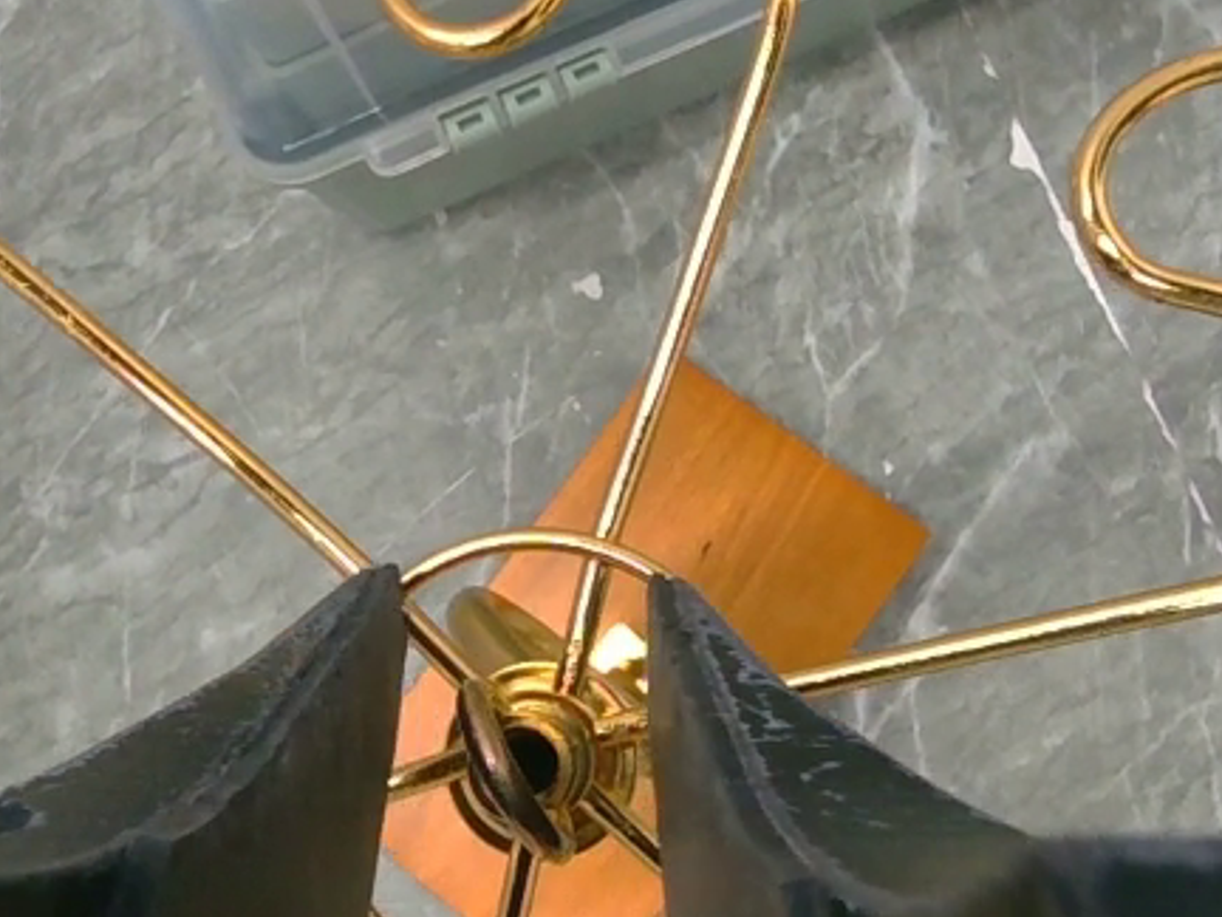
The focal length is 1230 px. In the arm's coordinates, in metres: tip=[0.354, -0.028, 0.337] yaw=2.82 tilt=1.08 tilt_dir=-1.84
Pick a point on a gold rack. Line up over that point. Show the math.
Gold rack: pixel (586, 731)
Going straight down, the gripper lands at: (648, 665)
Gap right in the image ≈ 0.008 m (measured in the arm's xy plane; from this camera angle, the point appears left of the landing spot)
Gap up in the image ≈ -0.015 m
Image right, in the arm's axes = (cos(yaw), sin(yaw)) = (cos(2.82), sin(2.82)) = (-0.949, 0.316)
Image up, in the arm's axes = (-sin(yaw), cos(yaw)) = (-0.316, -0.949)
Move = gap right × image right + gap up × image up = 0.008 × (-0.949, 0.316) + (-0.015) × (-0.316, -0.949) = (-0.003, 0.017) m
Goal = tip + move = (0.354, -0.028) + (-0.003, 0.017) = (0.351, -0.011) m
Distance to move = √((-0.003)² + 0.017²) = 0.017 m
Lined up to begin with (within 0.02 m)? 0.017 < 0.02, so yes
